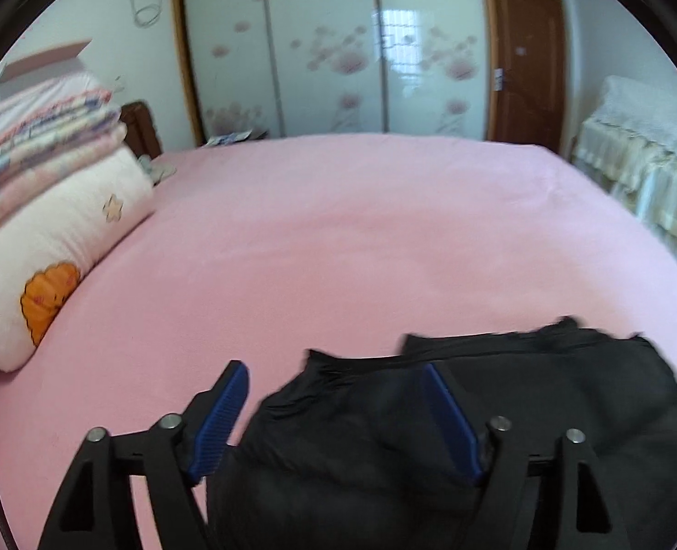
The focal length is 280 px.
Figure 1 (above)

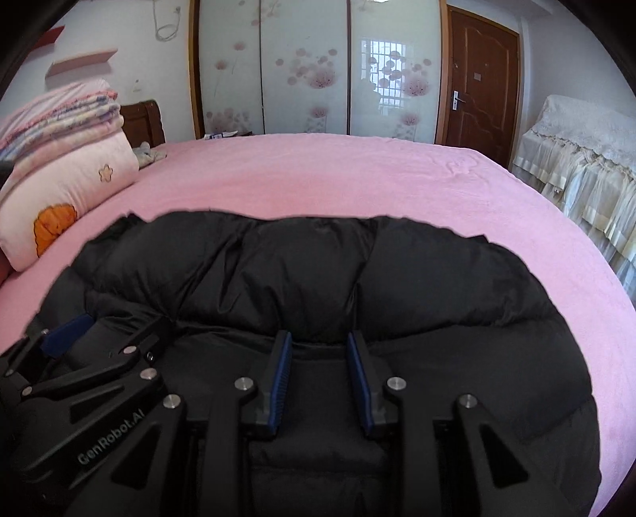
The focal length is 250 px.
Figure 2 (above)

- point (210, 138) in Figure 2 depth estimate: 145.3 centimetres
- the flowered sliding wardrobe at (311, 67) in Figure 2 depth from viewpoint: 133.7 centimetres
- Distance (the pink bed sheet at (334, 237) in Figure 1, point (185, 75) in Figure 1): 205.6 centimetres
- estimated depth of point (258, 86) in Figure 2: 148.3 centimetres
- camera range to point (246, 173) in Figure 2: 56.3 centimetres
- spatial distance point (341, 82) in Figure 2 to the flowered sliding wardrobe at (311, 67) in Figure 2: 26.7 centimetres
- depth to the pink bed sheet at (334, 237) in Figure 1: 39.8 centimetres
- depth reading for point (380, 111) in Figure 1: 155.3 centimetres
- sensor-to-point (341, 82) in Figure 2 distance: 139.0 centimetres
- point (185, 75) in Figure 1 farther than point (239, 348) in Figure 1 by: 118.4 centimetres
